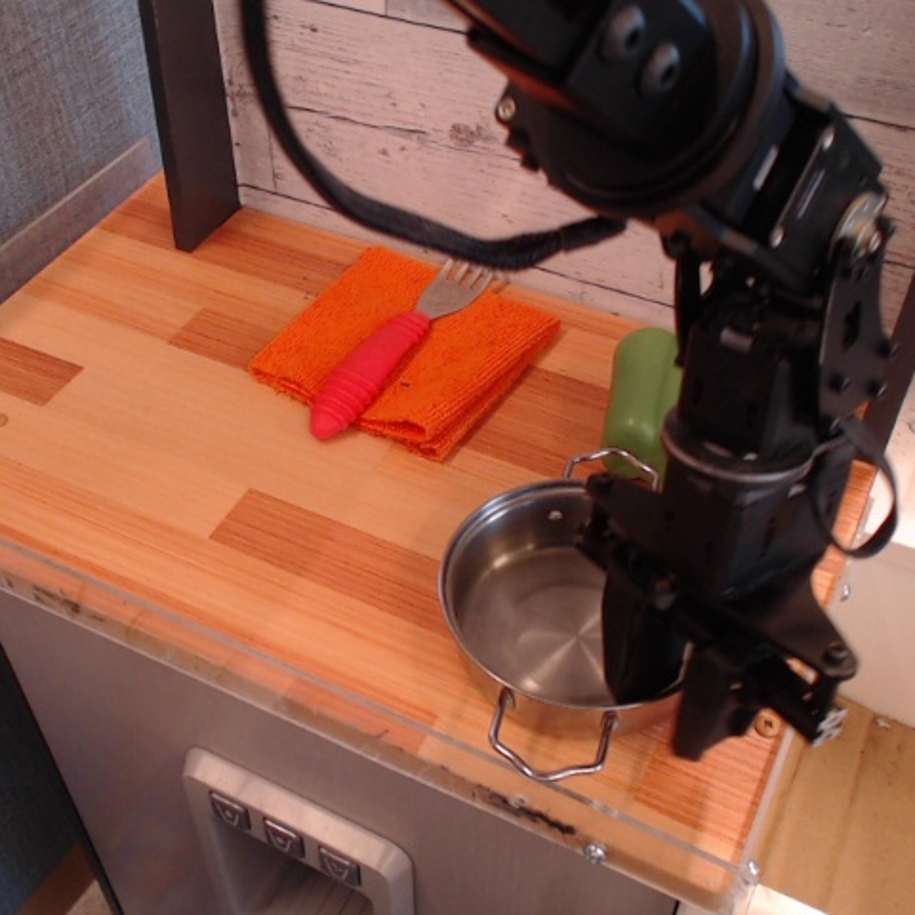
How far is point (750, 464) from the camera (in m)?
0.299
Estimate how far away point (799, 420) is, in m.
0.297
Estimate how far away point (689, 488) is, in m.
0.319
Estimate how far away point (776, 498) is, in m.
0.313
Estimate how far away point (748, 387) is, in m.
0.290
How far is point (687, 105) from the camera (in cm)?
20.2
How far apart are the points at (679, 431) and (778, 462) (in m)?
0.027
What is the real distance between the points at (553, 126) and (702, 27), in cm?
3.4
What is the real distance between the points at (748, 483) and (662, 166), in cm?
11.6
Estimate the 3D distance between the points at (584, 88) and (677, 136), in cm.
2.7
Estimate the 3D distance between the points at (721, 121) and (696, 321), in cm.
9.9
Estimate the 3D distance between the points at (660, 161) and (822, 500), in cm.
15.6
